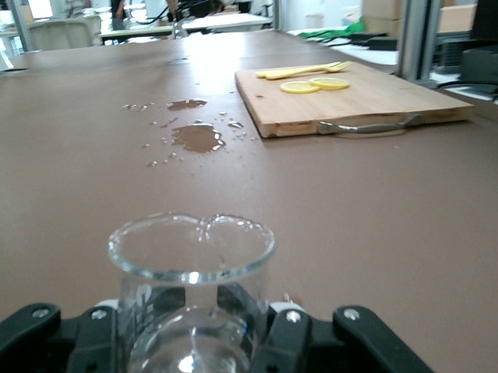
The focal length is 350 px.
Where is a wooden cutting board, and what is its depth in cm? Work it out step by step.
Location: (379, 97)
Endpoints: (247, 104), (435, 91)
Span in the image = √((435 - 247)² + (104 - 91)²) = 188 px
Physical span ≈ 24.5 cm
Depth = focal length × physical span / span in the image = 350 × 24.5 / 188 = 45.6 cm
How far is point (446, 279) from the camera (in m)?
0.182
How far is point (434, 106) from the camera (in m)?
0.394
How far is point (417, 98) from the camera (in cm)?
42.6
